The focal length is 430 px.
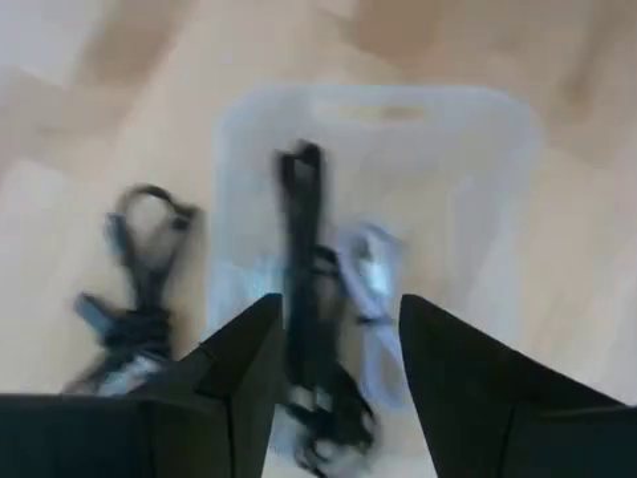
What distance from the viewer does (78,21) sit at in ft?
0.860

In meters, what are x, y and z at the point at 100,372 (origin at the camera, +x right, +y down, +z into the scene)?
(-0.123, 0.075, 0.234)

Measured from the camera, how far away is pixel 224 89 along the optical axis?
263 mm

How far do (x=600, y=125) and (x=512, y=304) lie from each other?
0.127 meters

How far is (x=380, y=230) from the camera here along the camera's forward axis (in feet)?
0.848

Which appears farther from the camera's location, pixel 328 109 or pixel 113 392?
pixel 328 109

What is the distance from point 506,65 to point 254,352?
0.896 ft

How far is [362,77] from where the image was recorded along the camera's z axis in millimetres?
270

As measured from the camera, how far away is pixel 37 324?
0.780ft

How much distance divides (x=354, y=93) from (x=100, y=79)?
0.517ft

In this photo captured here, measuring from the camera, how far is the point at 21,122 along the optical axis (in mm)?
252

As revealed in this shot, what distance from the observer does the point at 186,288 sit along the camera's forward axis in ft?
0.811

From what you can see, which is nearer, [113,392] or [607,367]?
[113,392]

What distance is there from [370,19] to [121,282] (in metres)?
0.224

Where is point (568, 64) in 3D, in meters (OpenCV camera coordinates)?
(0.159, -0.111, 0.280)

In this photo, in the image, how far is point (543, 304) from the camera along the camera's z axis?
26.2cm
